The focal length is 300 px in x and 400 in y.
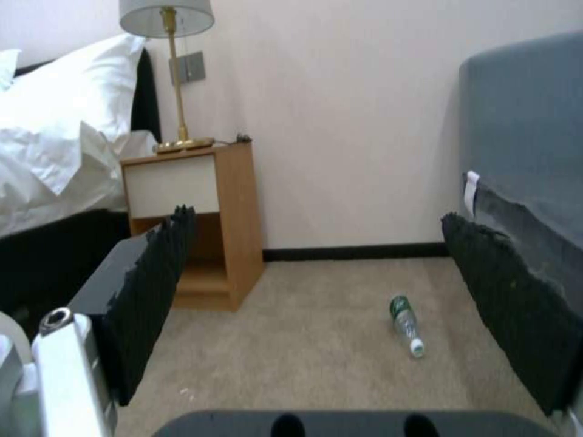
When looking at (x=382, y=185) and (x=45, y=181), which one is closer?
(x=45, y=181)

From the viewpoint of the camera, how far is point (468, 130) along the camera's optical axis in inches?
39.94

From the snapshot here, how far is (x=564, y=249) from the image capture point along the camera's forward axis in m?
0.447

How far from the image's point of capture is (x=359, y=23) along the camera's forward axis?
1.164 meters

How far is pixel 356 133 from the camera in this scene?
1232mm

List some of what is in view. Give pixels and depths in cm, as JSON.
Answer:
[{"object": "small bottle", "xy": [407, 324], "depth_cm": 79.4}]

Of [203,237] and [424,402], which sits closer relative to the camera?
[424,402]

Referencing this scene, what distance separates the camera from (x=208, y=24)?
3.705ft

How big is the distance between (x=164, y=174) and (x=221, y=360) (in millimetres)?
514

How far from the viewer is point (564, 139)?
0.895 meters

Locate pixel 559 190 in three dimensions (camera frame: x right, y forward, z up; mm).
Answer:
(549, 601, 43)

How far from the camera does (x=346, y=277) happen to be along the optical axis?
3.898ft

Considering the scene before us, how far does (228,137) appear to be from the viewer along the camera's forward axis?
1373 mm

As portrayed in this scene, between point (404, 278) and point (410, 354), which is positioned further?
point (404, 278)

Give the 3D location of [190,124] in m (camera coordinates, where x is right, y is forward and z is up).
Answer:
(-0.481, 1.410, 0.339)

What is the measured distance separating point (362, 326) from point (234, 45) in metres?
1.029

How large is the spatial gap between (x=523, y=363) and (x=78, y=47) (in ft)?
6.280

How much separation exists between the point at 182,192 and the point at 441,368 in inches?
34.18
